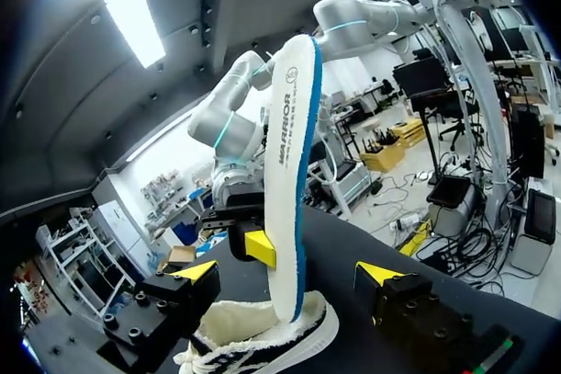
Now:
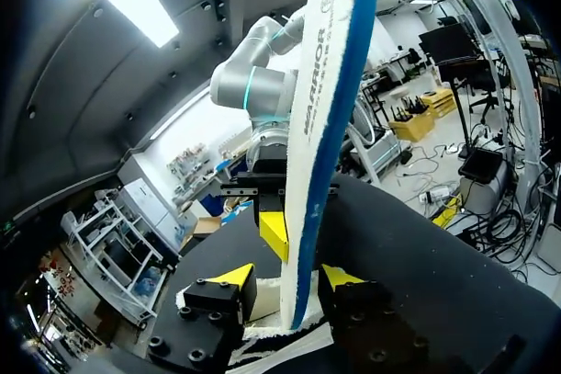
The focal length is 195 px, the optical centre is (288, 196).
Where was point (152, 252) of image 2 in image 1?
[125, 277]
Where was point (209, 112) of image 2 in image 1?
[185, 139]
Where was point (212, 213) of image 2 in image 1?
[184, 242]
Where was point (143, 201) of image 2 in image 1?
[116, 224]
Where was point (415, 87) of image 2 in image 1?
[386, 118]
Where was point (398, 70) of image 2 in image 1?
[371, 101]
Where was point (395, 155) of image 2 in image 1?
[365, 186]
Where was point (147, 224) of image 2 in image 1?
[120, 248]
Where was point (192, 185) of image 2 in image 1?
[165, 212]
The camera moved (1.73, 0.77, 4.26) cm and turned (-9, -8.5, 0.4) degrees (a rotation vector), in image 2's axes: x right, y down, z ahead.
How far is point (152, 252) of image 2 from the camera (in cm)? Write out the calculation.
Same point in image 1: (125, 277)
Lens distortion: too large to triangulate
Estimated depth ≈ 279.0 cm
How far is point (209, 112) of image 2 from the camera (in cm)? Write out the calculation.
Same point in image 1: (185, 139)
Lens distortion: too large to triangulate
Estimated depth ≈ 415.0 cm
